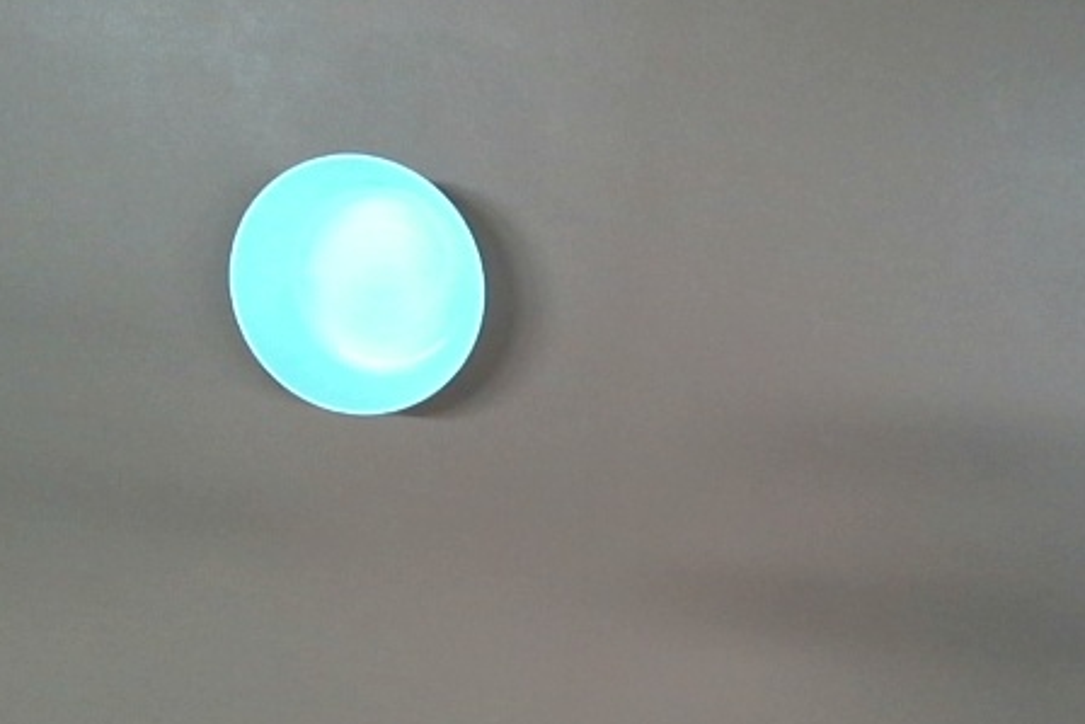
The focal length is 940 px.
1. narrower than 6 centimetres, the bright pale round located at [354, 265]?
No.
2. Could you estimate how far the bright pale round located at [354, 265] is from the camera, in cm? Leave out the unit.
46.8
